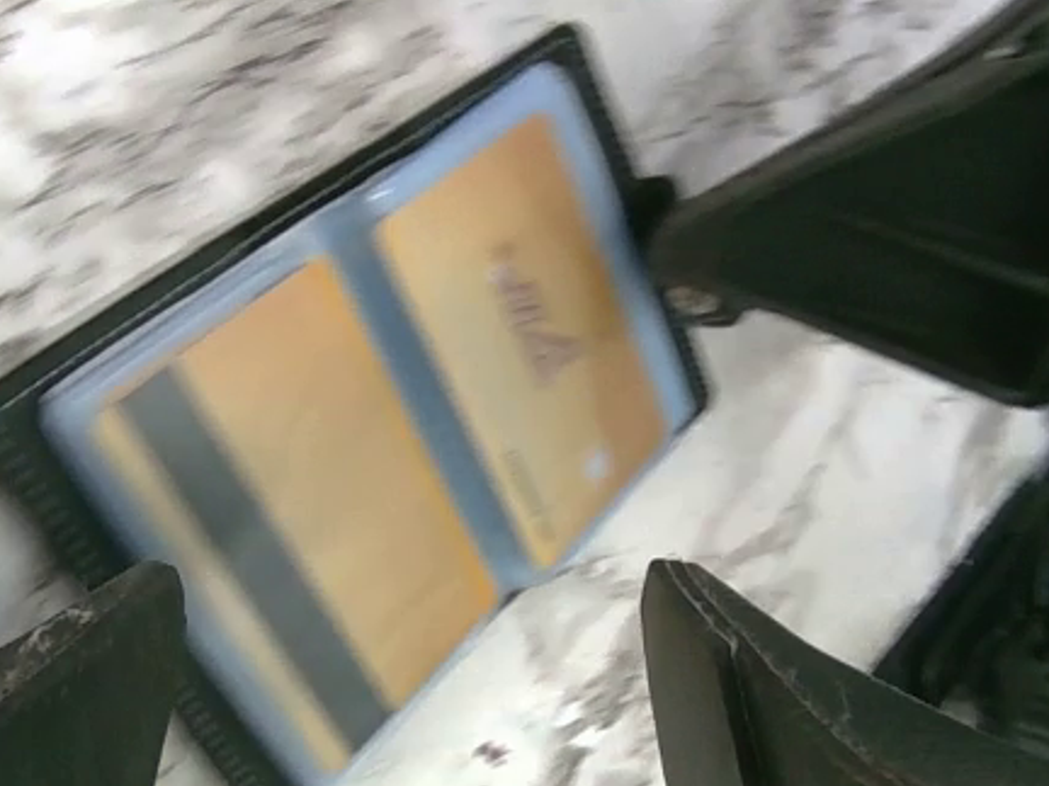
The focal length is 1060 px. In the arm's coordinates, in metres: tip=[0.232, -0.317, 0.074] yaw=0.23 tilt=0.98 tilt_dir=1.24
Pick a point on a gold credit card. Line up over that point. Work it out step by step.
Gold credit card: at (491, 251)
Spot straight below the gripper: (243, 534)
Gap right in the image ~ 0.057 m
Gap up in the image ~ 0.053 m
Image right, in the arm's axes = (cos(yaw), sin(yaw)) = (cos(0.23), sin(0.23)) = (0.974, 0.228)
Image up, in the arm's axes = (-sin(yaw), cos(yaw)) = (-0.228, 0.974)
Move = gap right * image right + gap up * image up = 0.057 * (0.974, 0.228) + 0.053 * (-0.228, 0.974) = (0.043, 0.065) m
Goal = tip + move = (0.232, -0.317) + (0.043, 0.065) = (0.275, -0.252) m
Distance to move = sqrt(0.043**2 + 0.065**2) = 0.078 m
Already lined up (within 0.02 m)? 0.078 >= 0.02, so no
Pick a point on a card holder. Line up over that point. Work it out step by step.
Card holder: at (348, 425)
Spot straight below the gripper: (243, 534)
Gap right in the image ~ 0.023 m
Gap up in the image ~ 0.019 m
Image right, in the arm's axes = (cos(yaw), sin(yaw)) = (cos(0.23), sin(0.23)) = (0.974, 0.228)
Image up, in the arm's axes = (-sin(yaw), cos(yaw)) = (-0.228, 0.974)
Move = gap right * image right + gap up * image up = 0.023 * (0.974, 0.228) + 0.019 * (-0.228, 0.974) = (0.018, 0.024) m
Goal = tip + move = (0.232, -0.317) + (0.018, 0.024) = (0.250, -0.293) m
Distance to move = sqrt(0.018**2 + 0.024**2) = 0.030 m
Already lined up (within 0.02 m)? 0.030 >= 0.02, so no
